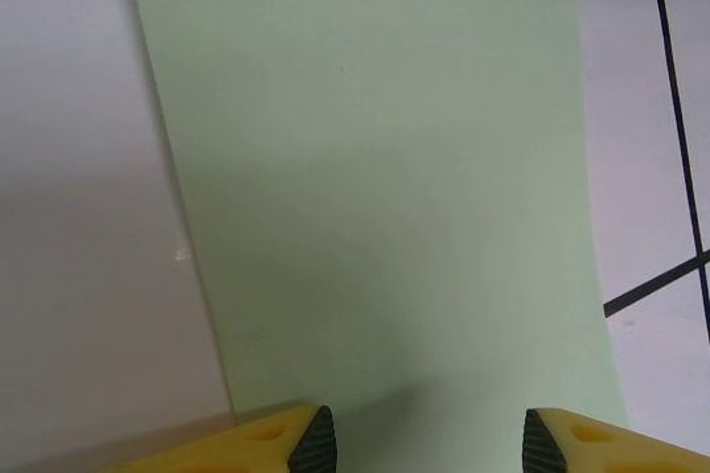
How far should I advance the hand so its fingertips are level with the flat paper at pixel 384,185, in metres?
0.029
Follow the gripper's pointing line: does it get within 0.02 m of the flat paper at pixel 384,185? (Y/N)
N
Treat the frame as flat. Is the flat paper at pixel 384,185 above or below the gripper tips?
above
